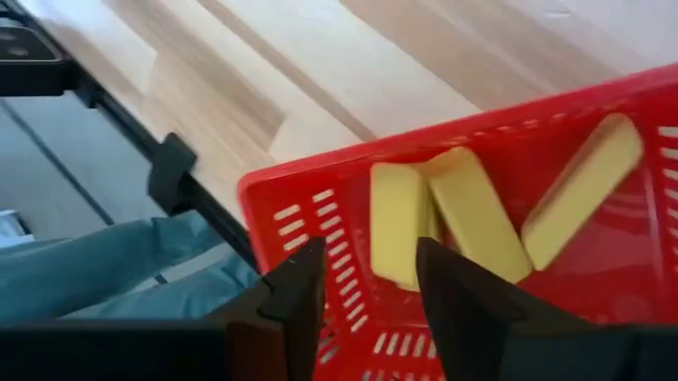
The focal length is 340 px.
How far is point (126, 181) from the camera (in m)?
1.54
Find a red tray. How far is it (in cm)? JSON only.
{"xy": [608, 280], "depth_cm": 13.4}
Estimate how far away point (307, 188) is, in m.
0.16
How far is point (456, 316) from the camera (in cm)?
7.6
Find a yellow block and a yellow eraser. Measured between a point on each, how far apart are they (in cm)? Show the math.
Yellow block: at (398, 192), depth ≈ 13.7 cm
Yellow eraser: at (608, 155), depth ≈ 10.9 cm
Gap across the image ≈ 6.4 cm
Depth gap = 13.7 − 10.9 = 2.8 cm
Total distance = √(gap across the image² + depth gap²) = √(6.4² + 2.8²) = 7.0 cm
